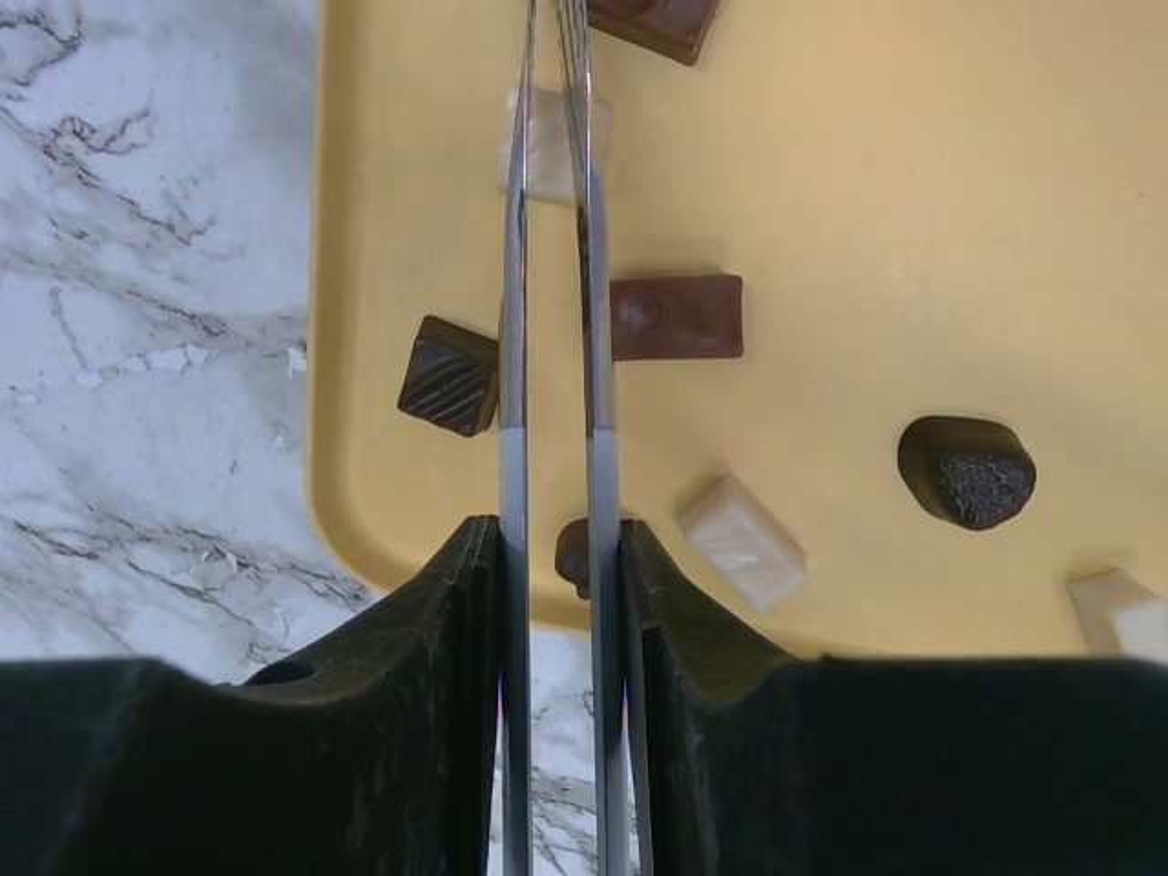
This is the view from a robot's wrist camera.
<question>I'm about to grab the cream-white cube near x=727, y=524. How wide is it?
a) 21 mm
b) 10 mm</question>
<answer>a</answer>
